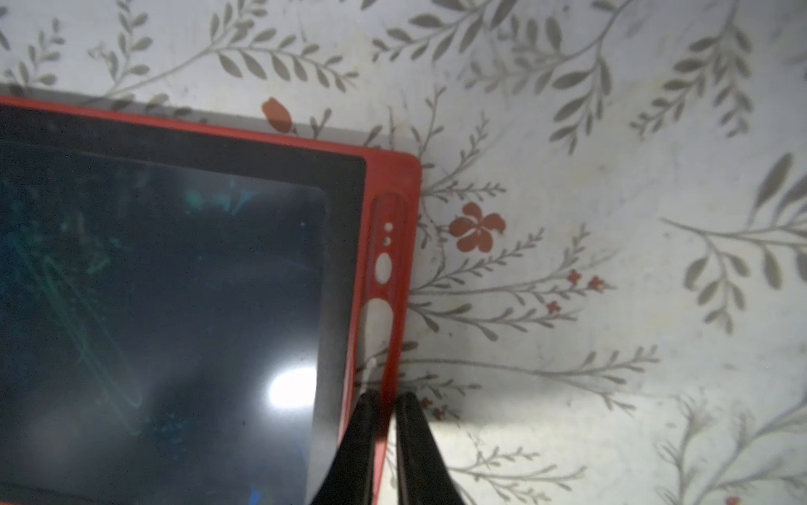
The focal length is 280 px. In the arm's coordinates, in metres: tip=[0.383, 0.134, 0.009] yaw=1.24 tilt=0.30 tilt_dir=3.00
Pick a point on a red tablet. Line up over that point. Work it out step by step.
Red tablet: pixel (203, 251)
Going straight down, the gripper lands at: (393, 408)
Error right in the picture ≈ -0.058 m
Error up in the picture ≈ 0.050 m
Picture right, in the arm's axes = (cos(yaw), sin(yaw)) = (cos(1.24), sin(1.24)) = (0.325, 0.946)
Picture up, in the arm's axes = (-sin(yaw), cos(yaw)) = (-0.946, 0.325)
Move = error right * picture right + error up * picture up = -0.058 * (0.325, 0.946) + 0.050 * (-0.946, 0.325) = (-0.066, -0.039) m
Target = tip + move = (0.383, 0.134) + (-0.066, -0.039) = (0.317, 0.095) m
Distance to move = sqrt((-0.066)^2 + (-0.039)^2) = 0.077 m
Lined up before the move (within 0.02 m)? 0.077 >= 0.02, so no
